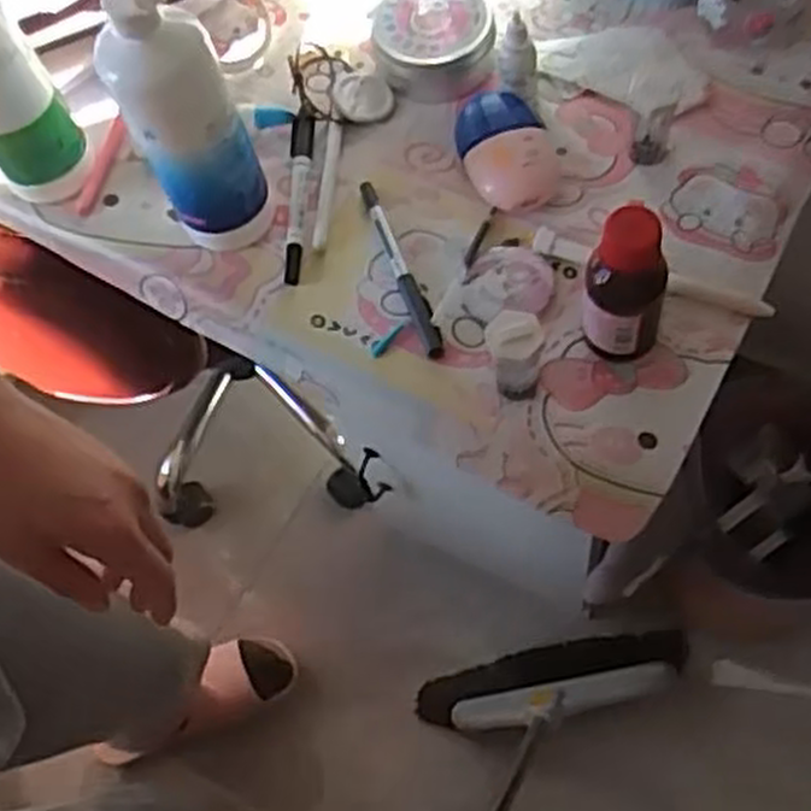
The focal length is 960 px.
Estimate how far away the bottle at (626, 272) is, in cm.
52.0
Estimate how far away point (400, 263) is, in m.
0.585
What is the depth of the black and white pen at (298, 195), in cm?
61.5
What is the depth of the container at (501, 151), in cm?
60.5
